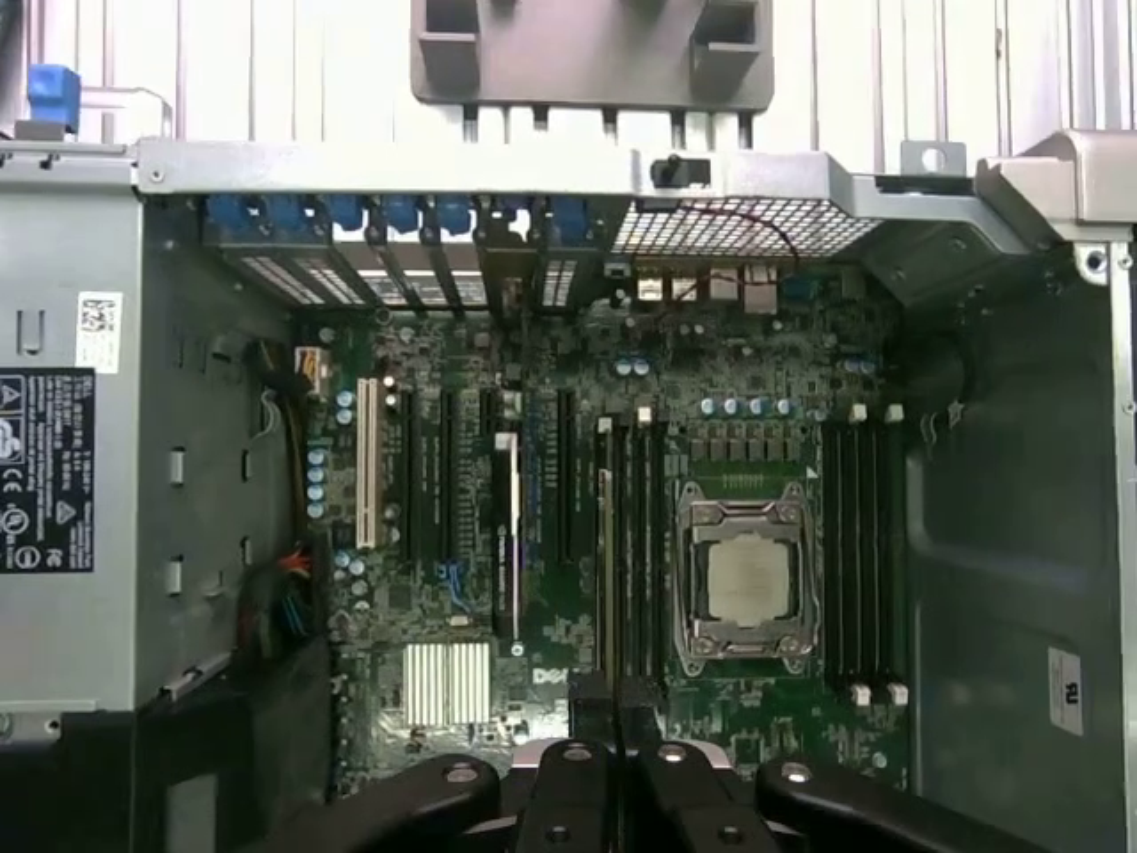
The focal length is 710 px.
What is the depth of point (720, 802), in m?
0.093
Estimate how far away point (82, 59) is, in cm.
38.6
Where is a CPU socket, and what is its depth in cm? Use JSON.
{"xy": [743, 587], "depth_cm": 37.0}
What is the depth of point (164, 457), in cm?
23.7
